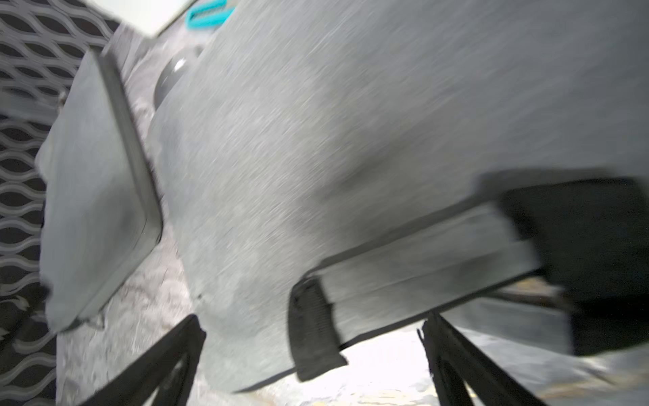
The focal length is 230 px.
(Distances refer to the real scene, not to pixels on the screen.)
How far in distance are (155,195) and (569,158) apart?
436 mm

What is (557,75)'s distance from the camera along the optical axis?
123 mm

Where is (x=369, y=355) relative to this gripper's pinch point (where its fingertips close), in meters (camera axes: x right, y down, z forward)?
(0.038, 0.057, 0.075)

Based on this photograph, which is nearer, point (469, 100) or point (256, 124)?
point (469, 100)

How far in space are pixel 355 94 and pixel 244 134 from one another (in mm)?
97

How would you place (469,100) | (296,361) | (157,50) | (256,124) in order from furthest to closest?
(157,50)
(256,124)
(296,361)
(469,100)

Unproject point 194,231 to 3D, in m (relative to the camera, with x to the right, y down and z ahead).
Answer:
(-0.127, 0.028, 0.233)

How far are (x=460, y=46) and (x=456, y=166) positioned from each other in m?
0.070

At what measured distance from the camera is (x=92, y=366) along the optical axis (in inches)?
15.62

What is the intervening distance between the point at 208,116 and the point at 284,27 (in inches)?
3.98

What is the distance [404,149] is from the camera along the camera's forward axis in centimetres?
14.5

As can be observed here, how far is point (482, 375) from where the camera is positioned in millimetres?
65

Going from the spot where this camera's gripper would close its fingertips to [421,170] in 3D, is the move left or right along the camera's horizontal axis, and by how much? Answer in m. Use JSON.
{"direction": "right", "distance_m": 0.063}

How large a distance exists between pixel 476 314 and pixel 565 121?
113 mm

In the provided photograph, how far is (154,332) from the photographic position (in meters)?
0.312

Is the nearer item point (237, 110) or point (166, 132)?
point (237, 110)

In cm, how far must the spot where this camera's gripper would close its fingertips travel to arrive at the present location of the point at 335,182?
8.8

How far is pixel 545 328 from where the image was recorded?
12.6cm

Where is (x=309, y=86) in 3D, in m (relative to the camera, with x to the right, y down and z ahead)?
(-0.007, -0.081, 0.171)

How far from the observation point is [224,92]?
211mm

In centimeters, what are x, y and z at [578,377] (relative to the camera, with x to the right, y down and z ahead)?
(13.6, 8.6, 11.9)

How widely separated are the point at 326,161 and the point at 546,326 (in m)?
0.156

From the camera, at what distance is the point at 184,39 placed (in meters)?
0.336

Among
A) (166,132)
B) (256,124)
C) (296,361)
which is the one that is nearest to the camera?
(296,361)

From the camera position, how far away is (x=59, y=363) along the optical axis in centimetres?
47.1

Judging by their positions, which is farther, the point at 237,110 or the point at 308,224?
the point at 237,110

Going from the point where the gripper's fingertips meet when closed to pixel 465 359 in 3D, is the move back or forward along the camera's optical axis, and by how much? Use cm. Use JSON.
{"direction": "back", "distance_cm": 2.4}
